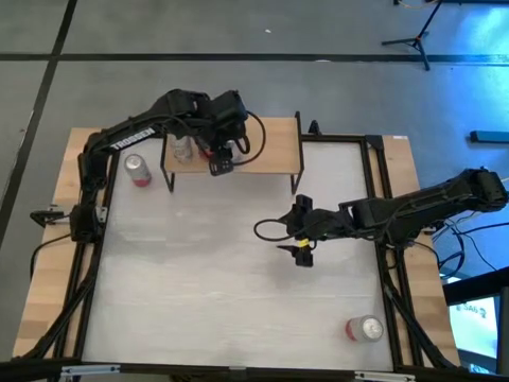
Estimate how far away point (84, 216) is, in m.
0.89
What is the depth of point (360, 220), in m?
0.74
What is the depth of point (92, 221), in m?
0.91
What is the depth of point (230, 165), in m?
0.78
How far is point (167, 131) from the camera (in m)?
0.65
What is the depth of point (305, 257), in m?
0.83
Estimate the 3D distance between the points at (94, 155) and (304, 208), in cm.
51.6
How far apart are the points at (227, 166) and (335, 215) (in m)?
0.26
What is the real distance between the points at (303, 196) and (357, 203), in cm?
15.5
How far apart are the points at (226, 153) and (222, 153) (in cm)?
1.5
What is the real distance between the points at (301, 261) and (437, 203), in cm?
31.8
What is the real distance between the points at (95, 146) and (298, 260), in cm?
52.3
